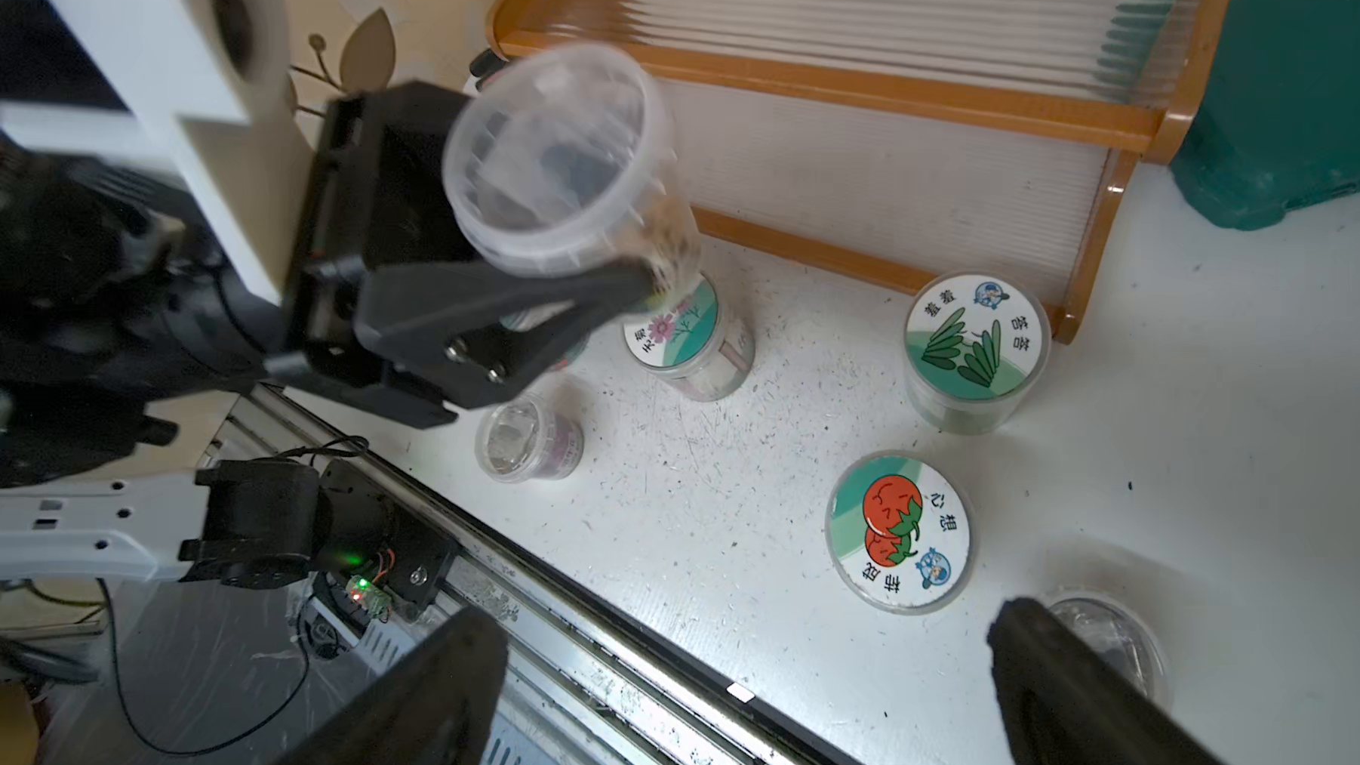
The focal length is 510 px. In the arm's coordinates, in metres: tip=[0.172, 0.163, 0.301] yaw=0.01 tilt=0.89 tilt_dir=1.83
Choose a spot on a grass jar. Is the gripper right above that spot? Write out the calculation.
Grass jar: pixel (976, 345)
Going straight down, the gripper lands at: (865, 591)
Gap right in the picture ≈ 0.083 m
Gap up in the picture ≈ 0.130 m
Picture right, in the arm's axes = (cos(yaw), sin(yaw)) = (cos(0.01), sin(0.01)) = (1.000, 0.010)
Picture up, in the arm's axes = (-sin(yaw), cos(yaw)) = (-0.010, 1.000)
Move = gap right · picture right + gap up · picture up = 0.083 · (1.000, 0.010) + 0.130 · (-0.010, 1.000) = (0.082, 0.131) m
Goal = tip + move = (0.172, 0.163) + (0.082, 0.131) = (0.254, 0.294) m
Distance to move = √(0.082² + 0.131²) = 0.155 m
Lined up (within 0.02 m)? 0.155 ≥ 0.02, so no
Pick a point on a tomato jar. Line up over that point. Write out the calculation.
Tomato jar: pixel (897, 528)
Going straight down, the gripper lands at: (865, 591)
Gap right in the picture ≈ 0.027 m
Gap up in the picture ≈ 0.033 m
Picture right, in the arm's axes = (cos(yaw), sin(yaw)) = (cos(0.01), sin(0.01)) = (1.000, 0.010)
Picture up, in the arm's axes = (-sin(yaw), cos(yaw)) = (-0.010, 1.000)
Move = gap right · picture right + gap up · picture up = 0.027 · (1.000, 0.010) + 0.033 · (-0.010, 1.000) = (0.027, 0.033) m
Goal = tip + move = (0.172, 0.163) + (0.027, 0.033) = (0.199, 0.196) m
Distance to move = √(0.027² + 0.033²) = 0.043 m
Lined up before moving (within 0.02 m)? 0.043 ≥ 0.02, so no
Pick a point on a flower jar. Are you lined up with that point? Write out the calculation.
Flower jar: pixel (682, 328)
Going straight down, the gripper lands at: (865, 591)
Gap right in the picture ≈ -0.109 m
Gap up in the picture ≈ 0.166 m
Picture right, in the arm's axes = (cos(yaw), sin(yaw)) = (cos(0.01), sin(0.01)) = (1.000, 0.010)
Picture up, in the arm's axes = (-sin(yaw), cos(yaw)) = (-0.010, 1.000)
Move = gap right · picture right + gap up · picture up = -0.109 · (1.000, 0.010) + 0.166 · (-0.010, 1.000) = (-0.111, 0.165) m
Goal = tip + move = (0.172, 0.163) + (-0.111, 0.165) = (0.061, 0.328) m
Distance to move = √((-0.111)² + 0.165²) = 0.199 m
Lined up (within 0.02 m)? 0.199 ≥ 0.02, so no
